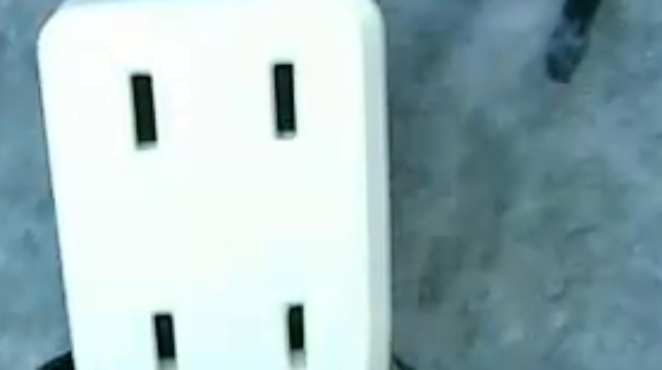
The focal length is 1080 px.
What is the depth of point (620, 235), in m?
0.136
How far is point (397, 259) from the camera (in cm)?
13.5
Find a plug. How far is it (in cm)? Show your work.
Pixel: (213, 106)
Endpoints: (63, 271), (388, 247)
Size in pixels = sqrt((388 - 63)^2 + (271 - 247)^2) = 326 px
True size ≈ 3.3 cm
Distance from the camera = focal length * true size / size in pixels = 1080 * 3.3 / 326 = 10.9 cm
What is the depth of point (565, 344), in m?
0.142
